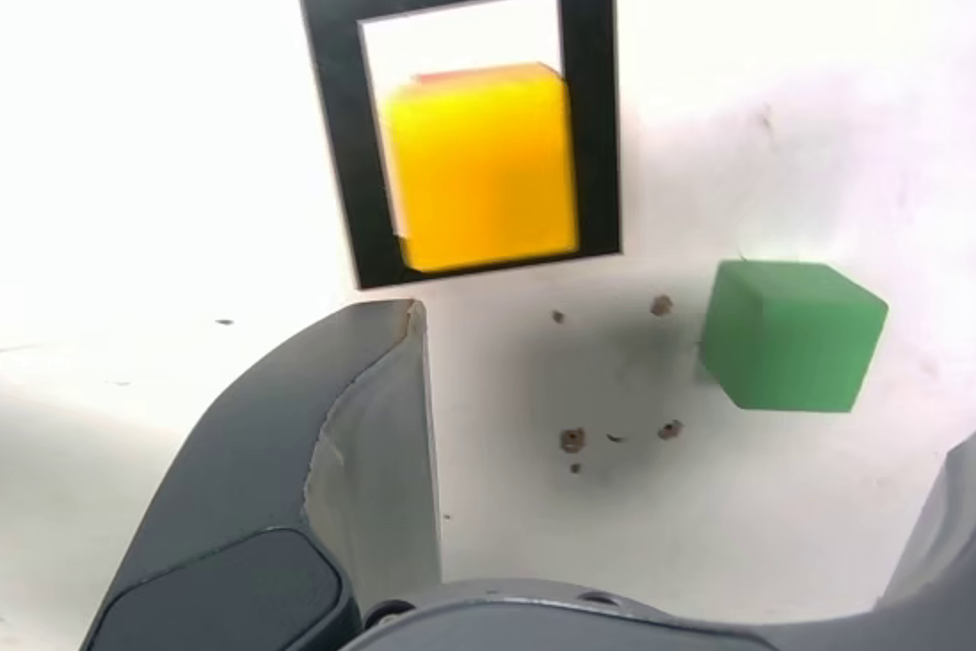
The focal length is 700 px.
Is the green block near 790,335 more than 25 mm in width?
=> Yes.
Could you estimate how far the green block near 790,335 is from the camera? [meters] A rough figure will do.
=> 0.22 m.
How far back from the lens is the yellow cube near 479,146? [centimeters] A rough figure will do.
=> 16 cm.
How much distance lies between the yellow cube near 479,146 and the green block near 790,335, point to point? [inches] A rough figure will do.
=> 5 in.
